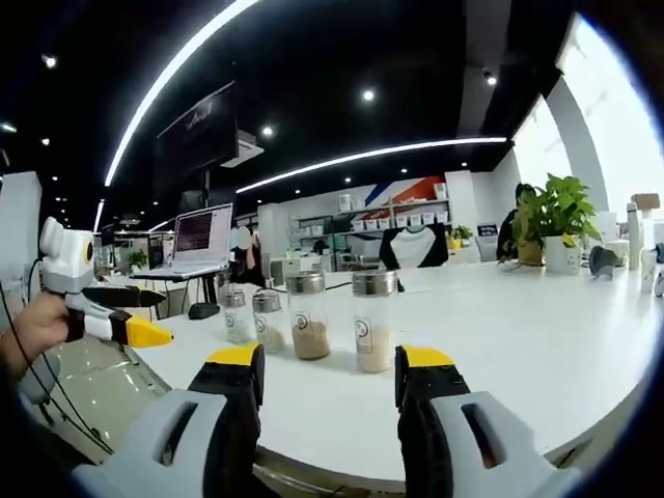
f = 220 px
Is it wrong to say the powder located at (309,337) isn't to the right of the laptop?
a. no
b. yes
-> b.
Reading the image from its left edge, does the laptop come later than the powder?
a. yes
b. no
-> b.
